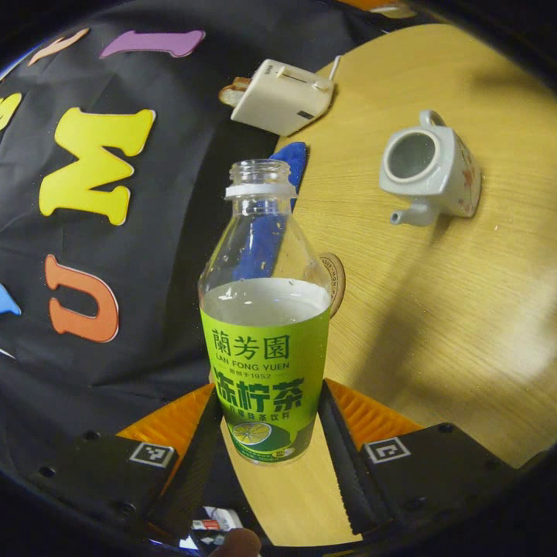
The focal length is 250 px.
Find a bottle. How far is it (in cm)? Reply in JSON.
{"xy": [264, 285], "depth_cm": 9.3}
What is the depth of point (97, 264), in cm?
54.7
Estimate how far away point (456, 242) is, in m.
0.146
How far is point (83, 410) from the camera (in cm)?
56.8
